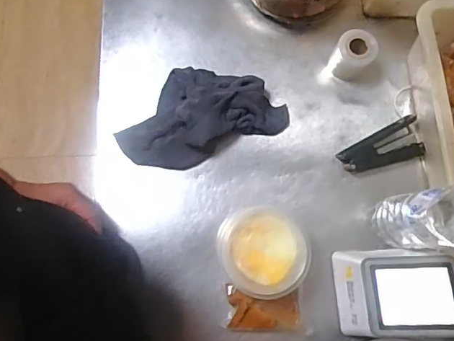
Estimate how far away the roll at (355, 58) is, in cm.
65.4
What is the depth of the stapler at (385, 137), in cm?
62.1
